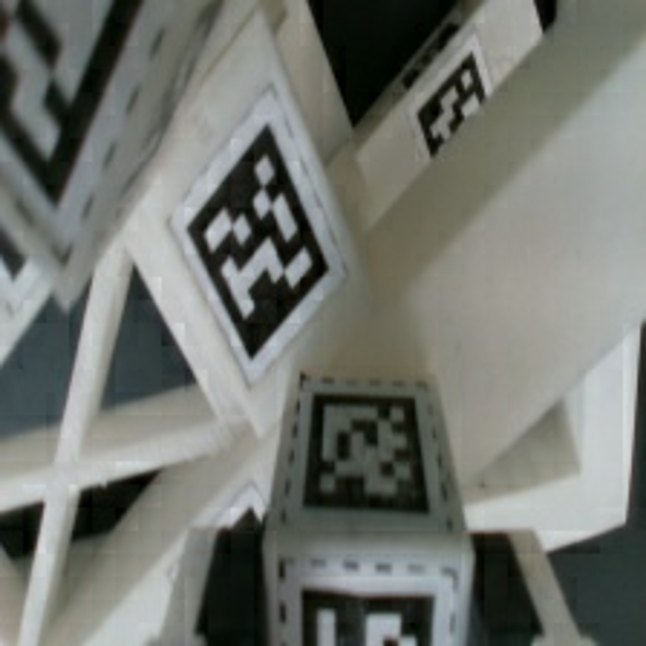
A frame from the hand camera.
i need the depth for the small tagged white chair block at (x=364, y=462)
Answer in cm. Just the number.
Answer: 6.8
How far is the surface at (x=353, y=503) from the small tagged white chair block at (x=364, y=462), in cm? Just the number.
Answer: 0.5
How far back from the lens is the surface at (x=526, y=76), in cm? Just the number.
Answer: 9.2
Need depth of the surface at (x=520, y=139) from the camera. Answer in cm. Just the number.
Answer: 8.1
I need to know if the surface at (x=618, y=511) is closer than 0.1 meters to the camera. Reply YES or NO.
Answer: NO.
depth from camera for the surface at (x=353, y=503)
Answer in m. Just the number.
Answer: 0.064
